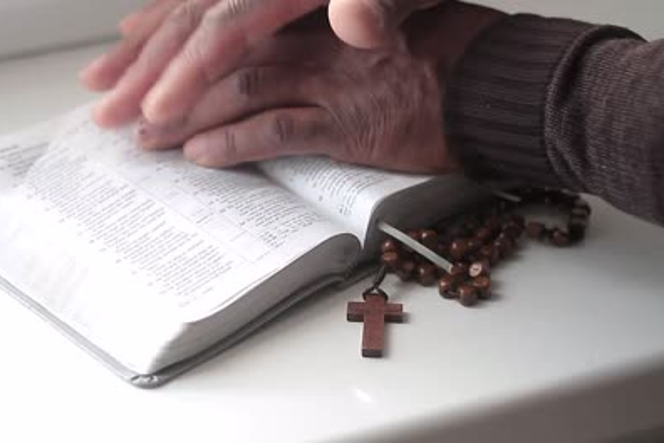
<question>narrower than 1 centimeter, the crucifix? True or false?</question>
<answer>false</answer>
<question>Actual length of the crucifix, please. Round it.</question>
<answer>4 centimeters</answer>
